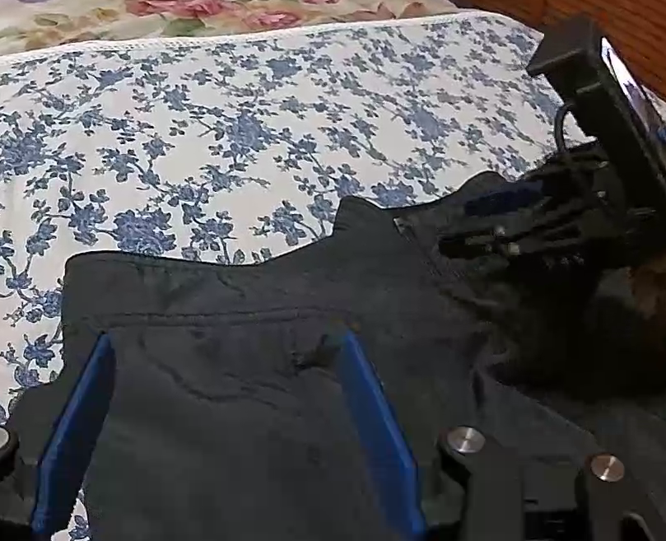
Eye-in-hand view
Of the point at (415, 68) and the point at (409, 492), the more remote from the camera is the point at (415, 68).
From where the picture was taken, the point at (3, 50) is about 570 mm away.
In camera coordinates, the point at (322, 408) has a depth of 253 mm.
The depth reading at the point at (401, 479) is 79 mm.
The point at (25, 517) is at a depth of 58 mm.
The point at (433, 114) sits 584 mm from the camera.
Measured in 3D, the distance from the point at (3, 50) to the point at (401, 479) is 767 mm.
